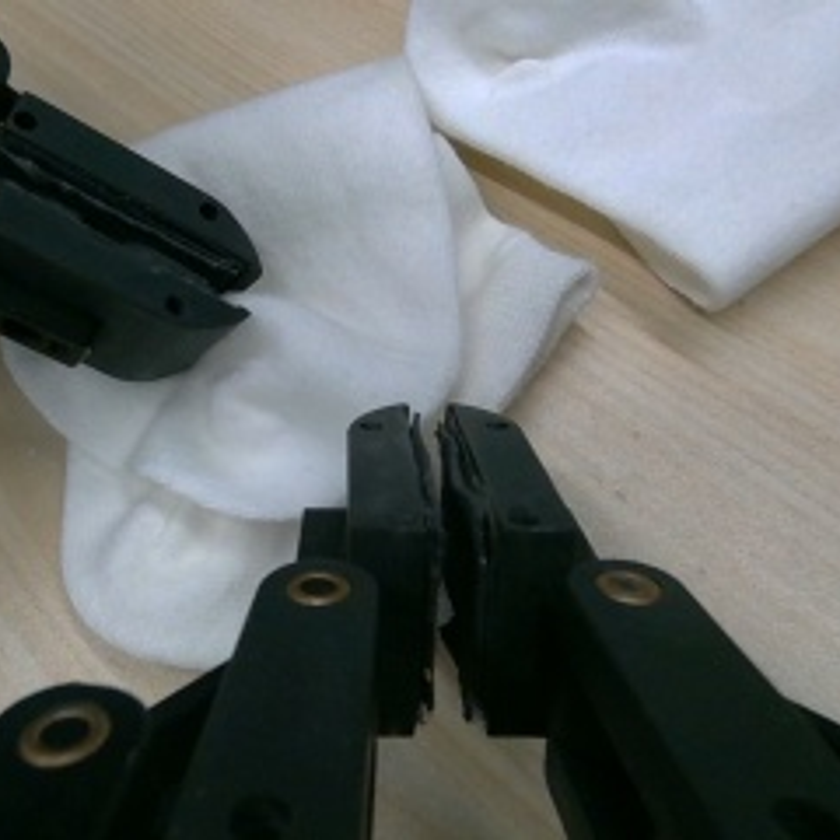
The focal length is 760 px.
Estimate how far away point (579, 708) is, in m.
0.07
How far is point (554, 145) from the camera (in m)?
0.13
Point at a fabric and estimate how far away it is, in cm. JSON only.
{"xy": [414, 306], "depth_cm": 10.4}
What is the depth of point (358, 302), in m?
0.11
